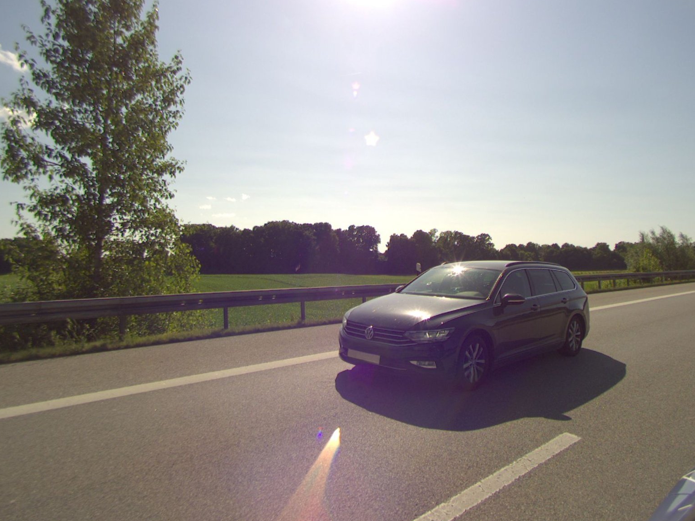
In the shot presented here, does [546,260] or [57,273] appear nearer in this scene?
[546,260]

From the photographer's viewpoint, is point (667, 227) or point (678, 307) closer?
point (678, 307)

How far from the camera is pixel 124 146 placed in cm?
993

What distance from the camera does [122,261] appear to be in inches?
426

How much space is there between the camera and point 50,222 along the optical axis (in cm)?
1082

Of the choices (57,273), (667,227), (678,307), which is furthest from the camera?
(667,227)

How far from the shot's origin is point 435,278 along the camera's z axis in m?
7.09

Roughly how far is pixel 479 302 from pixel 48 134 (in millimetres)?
9482

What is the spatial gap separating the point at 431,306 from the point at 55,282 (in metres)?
10.0

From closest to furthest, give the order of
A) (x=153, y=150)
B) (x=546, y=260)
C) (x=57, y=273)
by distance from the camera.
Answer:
(x=546, y=260) < (x=57, y=273) < (x=153, y=150)

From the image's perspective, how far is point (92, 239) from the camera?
10901mm

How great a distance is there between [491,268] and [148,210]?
8.74 meters

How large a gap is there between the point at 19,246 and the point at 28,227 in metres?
0.50

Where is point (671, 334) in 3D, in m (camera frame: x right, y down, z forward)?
(6.33, 1.38, 8.93)

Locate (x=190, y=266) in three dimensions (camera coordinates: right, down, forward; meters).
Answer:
(-3.92, 0.16, 11.12)

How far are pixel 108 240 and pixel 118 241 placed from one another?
1650 millimetres

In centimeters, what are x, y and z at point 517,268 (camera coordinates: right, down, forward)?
(238, 10, 633)

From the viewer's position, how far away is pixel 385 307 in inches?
244

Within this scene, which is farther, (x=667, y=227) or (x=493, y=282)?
(x=667, y=227)

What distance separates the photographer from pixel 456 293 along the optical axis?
639 centimetres

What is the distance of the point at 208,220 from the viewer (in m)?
12.2

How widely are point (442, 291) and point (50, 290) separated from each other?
9.13 metres

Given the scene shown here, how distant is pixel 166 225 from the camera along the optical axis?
12.1 metres
